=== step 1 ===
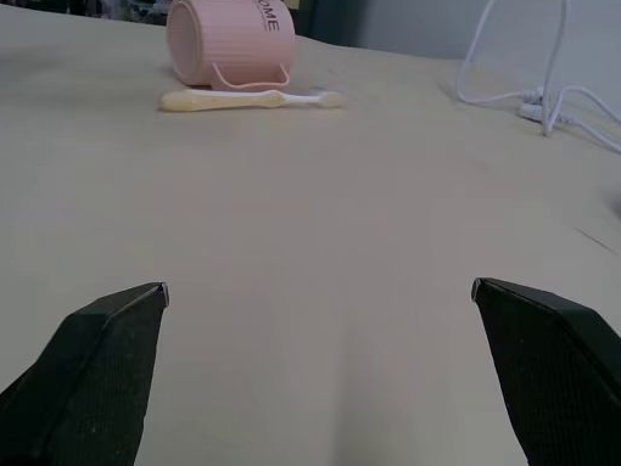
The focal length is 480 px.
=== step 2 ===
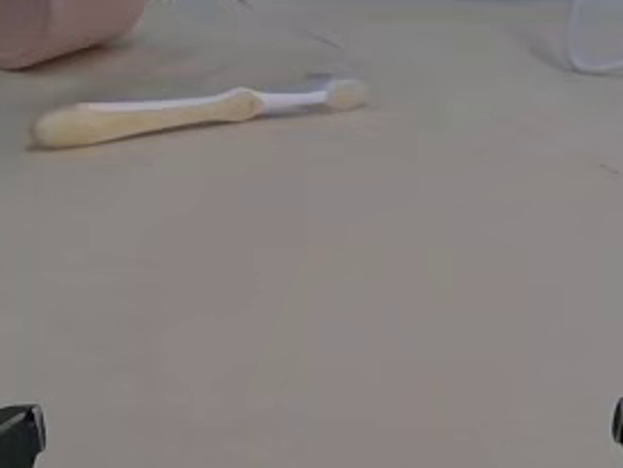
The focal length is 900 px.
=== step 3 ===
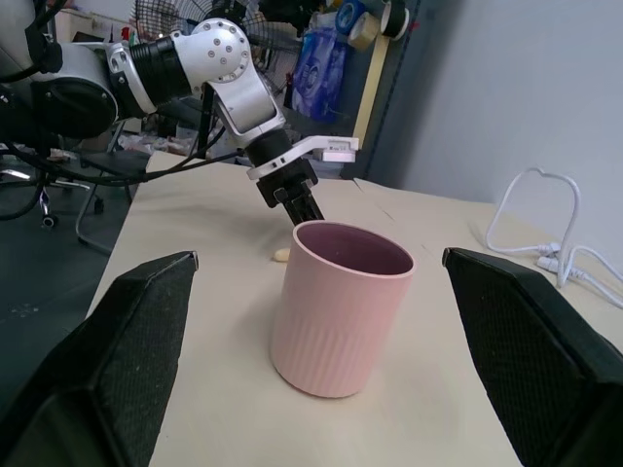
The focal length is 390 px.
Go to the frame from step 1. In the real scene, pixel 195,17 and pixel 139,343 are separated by thirty-nine centimetres, point to point.
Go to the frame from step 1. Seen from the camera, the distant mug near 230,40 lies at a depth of forty-two centimetres.
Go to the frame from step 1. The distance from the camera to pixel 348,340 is nineteen centimetres.
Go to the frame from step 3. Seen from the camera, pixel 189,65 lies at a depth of thirty-five centimetres.
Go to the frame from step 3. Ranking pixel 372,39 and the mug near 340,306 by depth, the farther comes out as pixel 372,39.
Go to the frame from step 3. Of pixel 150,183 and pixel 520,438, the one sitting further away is pixel 150,183.
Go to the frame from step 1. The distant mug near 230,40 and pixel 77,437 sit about forty-one centimetres from each other.
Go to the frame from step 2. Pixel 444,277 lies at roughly twenty-nine centimetres from the camera.
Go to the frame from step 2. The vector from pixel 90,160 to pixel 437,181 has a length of fourteen centimetres.
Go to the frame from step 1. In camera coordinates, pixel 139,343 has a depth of eight centimetres.
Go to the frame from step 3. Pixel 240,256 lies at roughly forty centimetres from the camera.
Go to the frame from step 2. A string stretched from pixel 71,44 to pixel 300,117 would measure thirteen centimetres.
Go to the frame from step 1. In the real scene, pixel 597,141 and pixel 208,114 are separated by forty-four centimetres, point to point.
